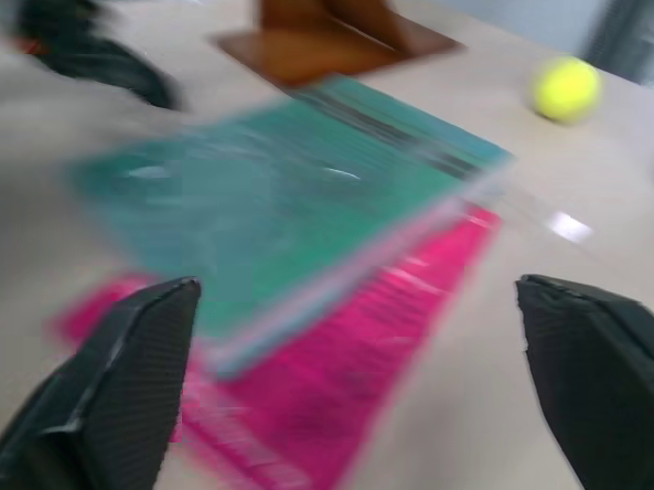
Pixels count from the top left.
<question>How far is the spot at (599, 267) from where the picture was taken? Reply in plain English.</question>
<answer>Relative to the camera, the spot at (599, 267) sits at a depth of 11.6 inches.</answer>
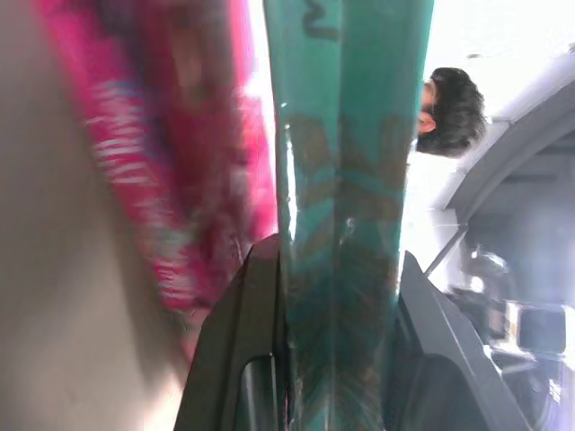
<question>How far is the spot at (113, 277) from where the picture was taken? Reply in plain English.</question>
<answer>Relative to the camera, the spot at (113, 277) sits at a depth of 4.3 inches.</answer>
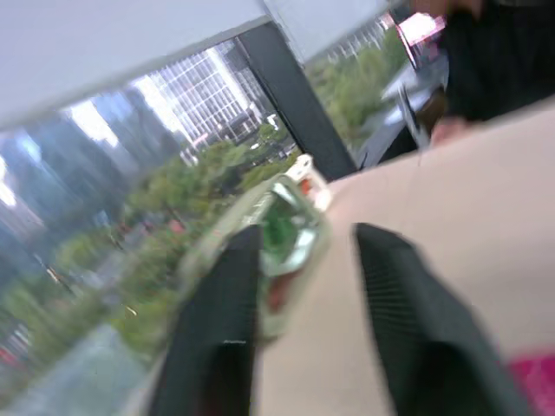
<question>How far is the spot at (299, 193) from where the picture was taken? Reply in plain English.</question>
<answer>Relative to the camera, the spot at (299, 193) sits at a depth of 21.6 inches.</answer>
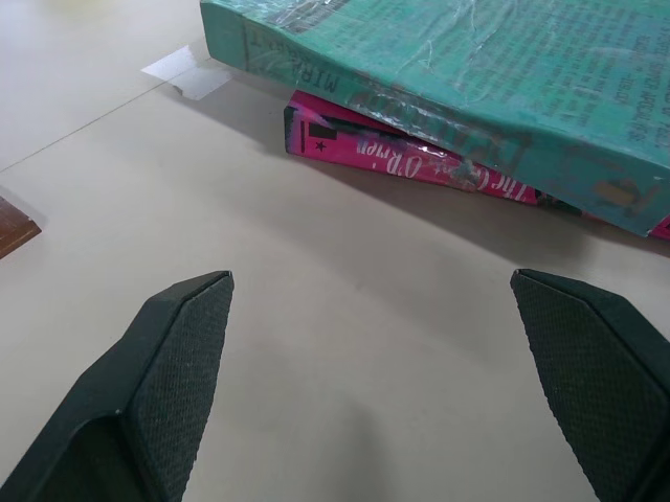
<question>How far is the spot at (387, 306) from where the picture was taken? Reply in plain English.</question>
<answer>Relative to the camera, the spot at (387, 306) sits at a depth of 6.3 inches.</answer>
